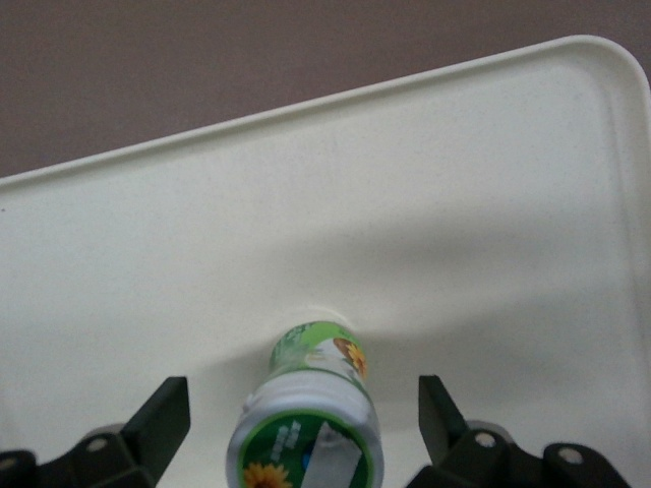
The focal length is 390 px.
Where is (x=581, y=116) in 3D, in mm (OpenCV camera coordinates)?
(125, -64, 194)

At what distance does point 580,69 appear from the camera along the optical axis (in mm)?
190

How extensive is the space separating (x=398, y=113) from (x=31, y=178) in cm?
19.0

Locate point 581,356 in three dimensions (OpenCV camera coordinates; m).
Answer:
(0.135, 0.060, 0.209)

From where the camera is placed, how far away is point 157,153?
7.90 inches

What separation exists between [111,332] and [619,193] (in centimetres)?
27.8

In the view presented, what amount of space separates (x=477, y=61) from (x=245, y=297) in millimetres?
166

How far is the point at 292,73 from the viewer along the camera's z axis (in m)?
0.197

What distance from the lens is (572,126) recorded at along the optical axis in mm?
195

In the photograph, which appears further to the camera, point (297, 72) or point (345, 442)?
point (297, 72)

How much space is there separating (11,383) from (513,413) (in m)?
0.281

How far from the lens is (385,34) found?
19.4 centimetres

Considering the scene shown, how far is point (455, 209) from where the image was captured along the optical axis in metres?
0.202

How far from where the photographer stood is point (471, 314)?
0.208 metres

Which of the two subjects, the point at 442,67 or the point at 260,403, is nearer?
the point at 260,403

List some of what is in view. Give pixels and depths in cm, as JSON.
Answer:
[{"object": "green gum", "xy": [306, 428], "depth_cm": 12.9}]

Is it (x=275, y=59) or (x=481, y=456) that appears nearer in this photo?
(x=481, y=456)

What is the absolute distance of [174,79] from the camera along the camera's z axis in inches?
7.84
